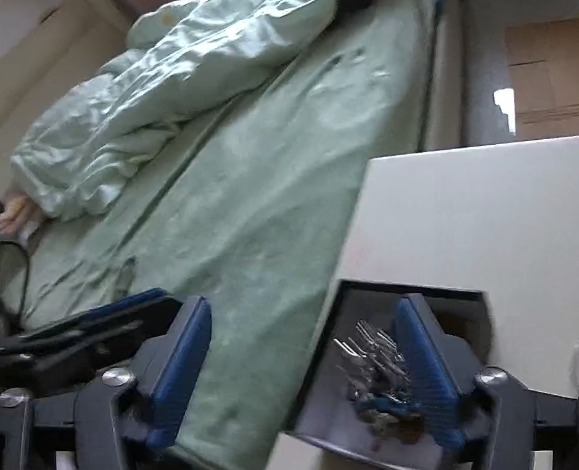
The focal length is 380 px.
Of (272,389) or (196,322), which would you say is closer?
(196,322)

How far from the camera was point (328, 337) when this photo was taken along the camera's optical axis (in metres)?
0.257

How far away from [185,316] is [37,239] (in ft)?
4.424

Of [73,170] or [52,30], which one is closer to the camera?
[73,170]

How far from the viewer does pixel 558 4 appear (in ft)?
3.056

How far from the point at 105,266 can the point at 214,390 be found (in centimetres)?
40.8

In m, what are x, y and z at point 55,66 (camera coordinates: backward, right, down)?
(-1.784, -1.406, -0.967)

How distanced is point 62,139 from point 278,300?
3.858 feet

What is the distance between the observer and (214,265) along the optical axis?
0.449 m

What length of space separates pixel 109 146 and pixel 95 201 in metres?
0.152

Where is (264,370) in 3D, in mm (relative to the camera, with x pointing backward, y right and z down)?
(-327, -23, 122)

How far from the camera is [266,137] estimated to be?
0.563 metres

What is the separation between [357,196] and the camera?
15.55 inches

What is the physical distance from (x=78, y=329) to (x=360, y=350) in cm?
18.2

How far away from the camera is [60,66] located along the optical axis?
180.4cm

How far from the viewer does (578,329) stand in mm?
192

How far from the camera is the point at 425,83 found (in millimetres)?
599

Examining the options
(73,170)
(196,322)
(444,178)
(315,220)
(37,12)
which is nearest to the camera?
(196,322)

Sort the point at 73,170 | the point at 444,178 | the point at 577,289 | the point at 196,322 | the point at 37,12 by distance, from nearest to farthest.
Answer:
the point at 196,322 → the point at 577,289 → the point at 444,178 → the point at 73,170 → the point at 37,12

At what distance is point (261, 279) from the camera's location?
1.292 ft

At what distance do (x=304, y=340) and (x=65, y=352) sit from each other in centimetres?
24.3

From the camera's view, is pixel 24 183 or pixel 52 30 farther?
pixel 52 30

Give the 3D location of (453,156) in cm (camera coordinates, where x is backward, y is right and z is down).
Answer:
(-33.5, 15.7, -7.4)
